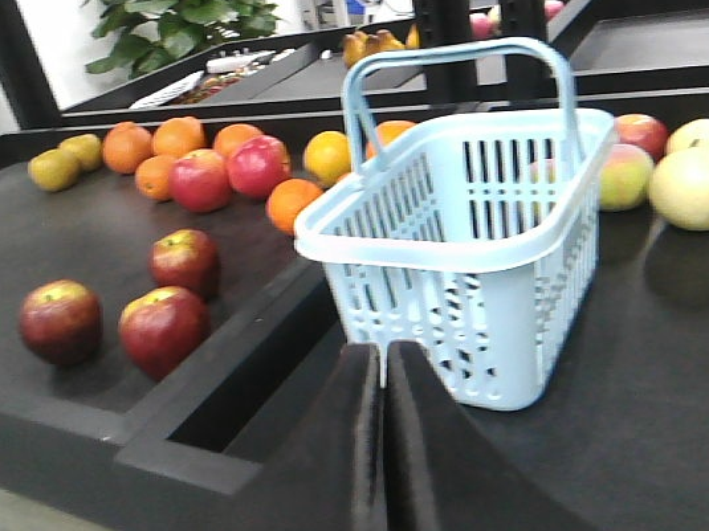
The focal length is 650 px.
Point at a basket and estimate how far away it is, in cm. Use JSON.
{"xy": [464, 213], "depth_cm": 69.4}
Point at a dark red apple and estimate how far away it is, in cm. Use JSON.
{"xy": [184, 257], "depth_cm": 69.9}
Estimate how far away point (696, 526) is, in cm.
37.6
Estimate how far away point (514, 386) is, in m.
0.463
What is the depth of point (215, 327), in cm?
68.3
